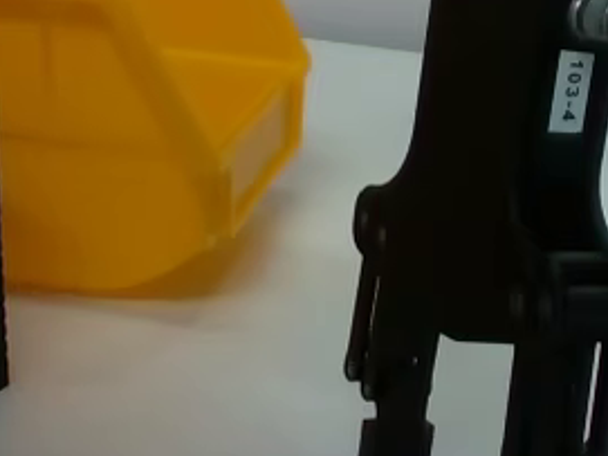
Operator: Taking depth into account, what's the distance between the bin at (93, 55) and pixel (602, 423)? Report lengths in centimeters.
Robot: 23.0
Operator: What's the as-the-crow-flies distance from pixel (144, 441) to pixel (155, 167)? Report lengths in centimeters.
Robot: 10.0
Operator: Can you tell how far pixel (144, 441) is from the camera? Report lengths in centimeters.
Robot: 40.4
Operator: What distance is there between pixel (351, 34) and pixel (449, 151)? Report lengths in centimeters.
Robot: 60.8
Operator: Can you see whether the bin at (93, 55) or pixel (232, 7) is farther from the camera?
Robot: pixel (232, 7)
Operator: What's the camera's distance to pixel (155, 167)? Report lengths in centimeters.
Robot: 45.9
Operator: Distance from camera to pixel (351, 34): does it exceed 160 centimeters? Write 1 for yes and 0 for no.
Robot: 0
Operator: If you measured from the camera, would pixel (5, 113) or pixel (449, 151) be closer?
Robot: pixel (449, 151)
